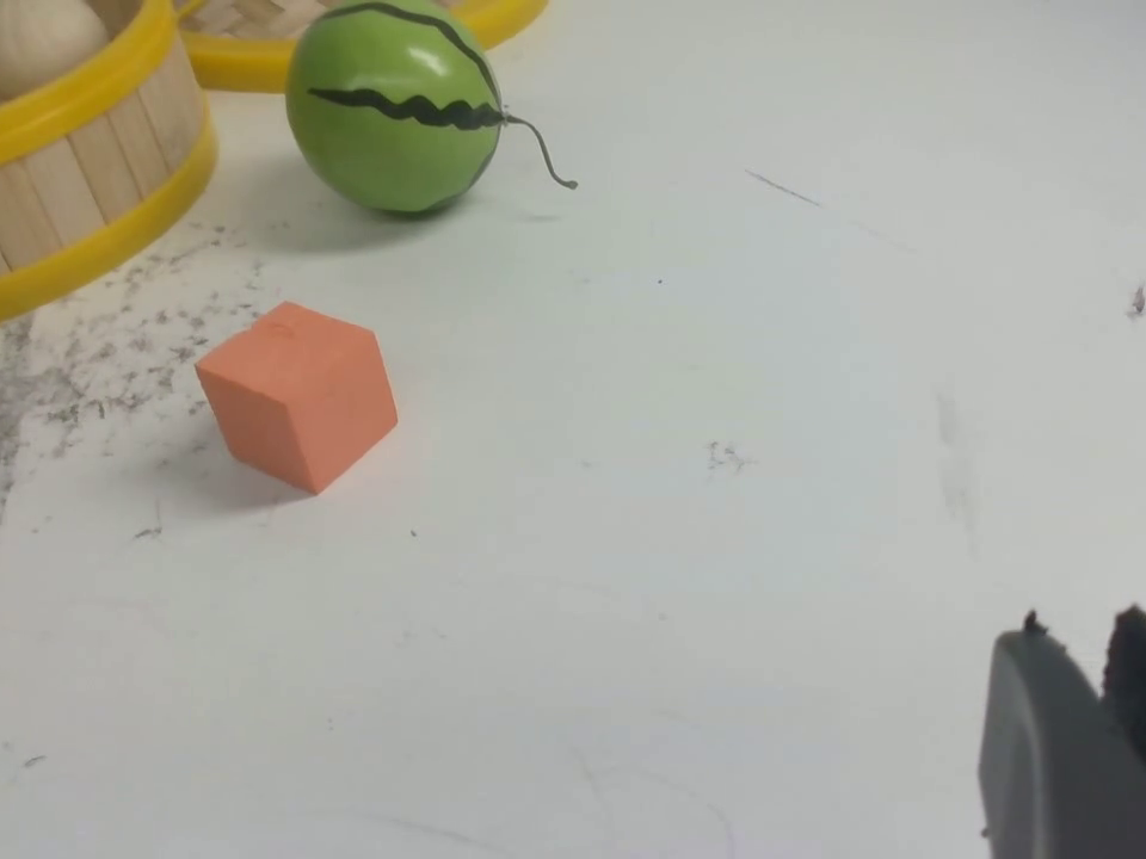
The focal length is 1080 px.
The physical width of the orange cube at pixel (293, 377) comes out to 54 mm.
